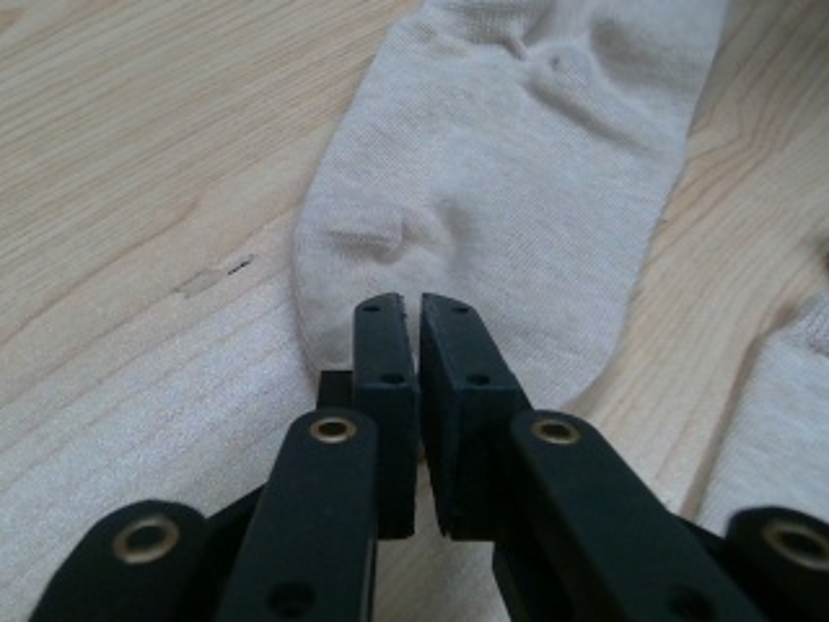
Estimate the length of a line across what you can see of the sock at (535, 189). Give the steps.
Actual size ≈ 8.1 cm
Edge pixels: (338, 134), (653, 222)
Size in pixels = √((653 - 338)² + (222 - 134)²) = 327 px
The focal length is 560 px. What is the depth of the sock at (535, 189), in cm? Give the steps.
Depth = focal length · actual size / size in pixels = 560 · 8.1 / 327 = 13.9 cm
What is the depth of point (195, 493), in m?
0.10
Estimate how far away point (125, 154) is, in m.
0.14
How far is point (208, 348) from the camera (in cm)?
11.6
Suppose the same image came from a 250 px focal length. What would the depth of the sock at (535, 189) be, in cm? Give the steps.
Depth = focal length · actual size / size in pixels = 250 · 8.1 / 327 = 6.2 cm
